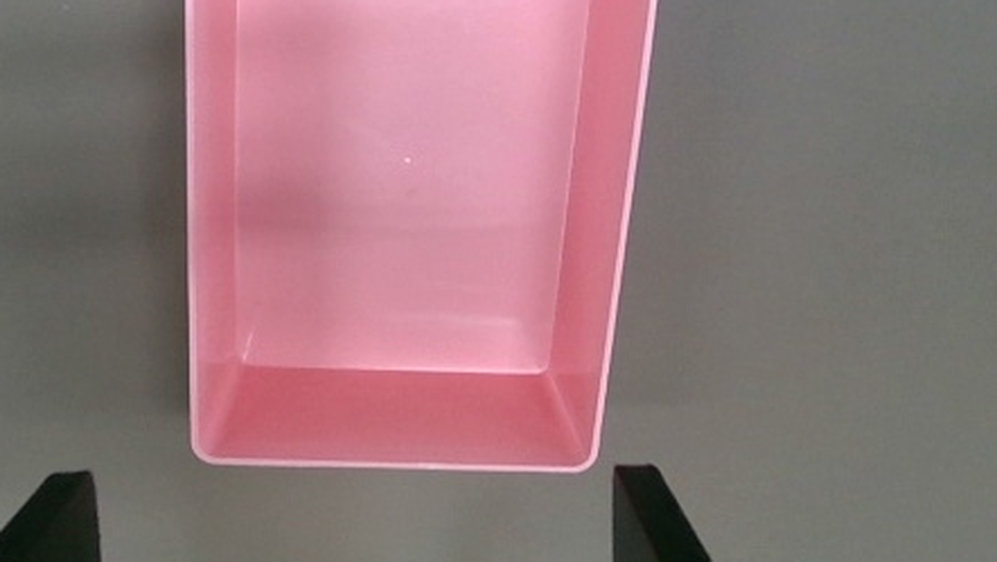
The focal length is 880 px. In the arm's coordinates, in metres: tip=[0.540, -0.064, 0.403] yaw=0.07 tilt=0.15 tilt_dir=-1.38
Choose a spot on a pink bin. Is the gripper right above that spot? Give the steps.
Pink bin: at (416, 80)
Where the gripper would land: (378, 92)
Offset right in the picture ≈ 0.025 m
Offset up in the picture ≈ 0.007 m
Picture right, in the arm's axes = (cos(yaw), sin(yaw)) = (cos(0.07), sin(0.07)) = (0.998, 0.070)
Picture up, in the arm's axes = (-sin(yaw), cos(yaw)) = (-0.070, 0.998)
Move = offset right × picture right + offset up × picture up = 0.025 × (0.998, 0.070) + 0.007 × (-0.070, 0.998) = (0.024, 0.009) m
New position = tip + move = (0.540, -0.064) + (0.024, 0.009) = (0.564, -0.055) m
Distance to move = √(0.024² + 0.009²) = 0.026 m
Lined up (within 0.02 m)? 0.026 ≥ 0.02, so no
